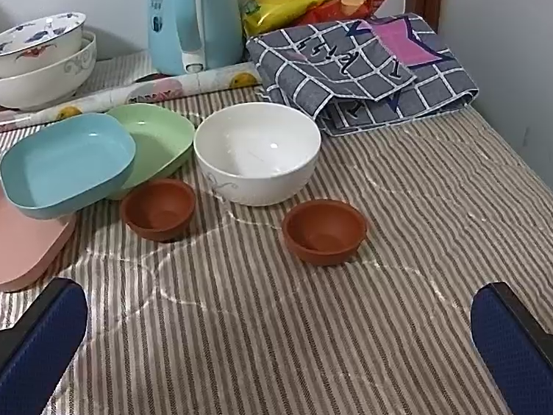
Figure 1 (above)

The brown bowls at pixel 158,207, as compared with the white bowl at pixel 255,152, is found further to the left in the image.
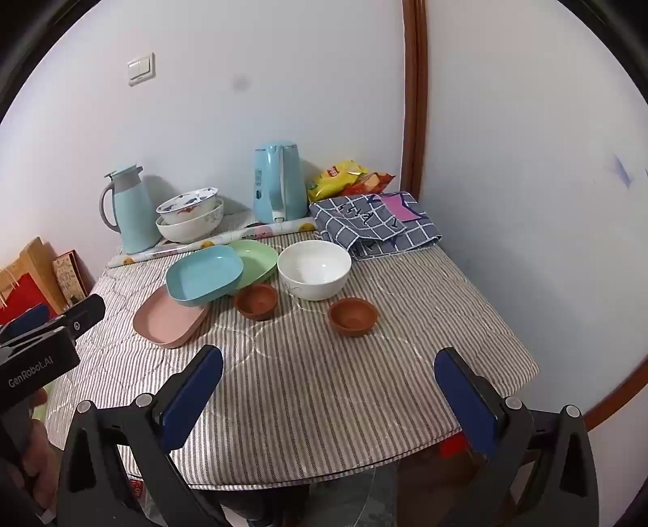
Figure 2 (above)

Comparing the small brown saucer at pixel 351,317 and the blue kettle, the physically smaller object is the small brown saucer.
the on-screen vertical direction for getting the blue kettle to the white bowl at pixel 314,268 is down
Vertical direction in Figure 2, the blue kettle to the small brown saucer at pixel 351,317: down.
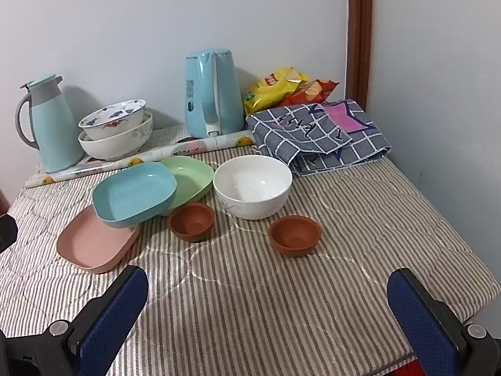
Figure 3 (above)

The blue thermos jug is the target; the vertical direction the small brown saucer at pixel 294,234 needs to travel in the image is up.
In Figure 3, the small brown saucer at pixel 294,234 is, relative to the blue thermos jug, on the right.
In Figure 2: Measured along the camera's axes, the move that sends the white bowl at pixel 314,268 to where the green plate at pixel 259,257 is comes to 11.6 cm left, 2.5 cm up and 4.8 cm forward.
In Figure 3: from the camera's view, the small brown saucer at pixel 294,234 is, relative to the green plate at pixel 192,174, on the right.
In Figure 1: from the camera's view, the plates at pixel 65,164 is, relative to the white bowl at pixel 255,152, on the left.
